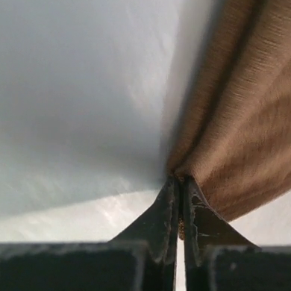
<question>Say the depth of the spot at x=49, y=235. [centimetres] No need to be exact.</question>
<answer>approx. 13 centimetres</answer>
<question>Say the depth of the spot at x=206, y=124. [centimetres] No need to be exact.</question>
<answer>approx. 13 centimetres</answer>
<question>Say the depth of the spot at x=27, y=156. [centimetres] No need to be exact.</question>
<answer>approx. 10 centimetres</answer>
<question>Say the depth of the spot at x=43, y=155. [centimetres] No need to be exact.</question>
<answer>approx. 10 centimetres</answer>
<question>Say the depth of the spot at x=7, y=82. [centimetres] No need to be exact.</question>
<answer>approx. 8 centimetres</answer>
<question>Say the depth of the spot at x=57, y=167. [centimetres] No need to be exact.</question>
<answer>approx. 11 centimetres</answer>
